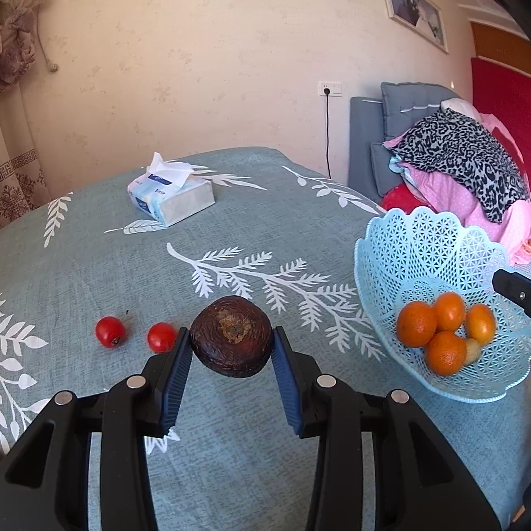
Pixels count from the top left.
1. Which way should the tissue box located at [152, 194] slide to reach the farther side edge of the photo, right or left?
Right.
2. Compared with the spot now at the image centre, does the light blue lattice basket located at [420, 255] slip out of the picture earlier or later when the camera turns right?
Later.
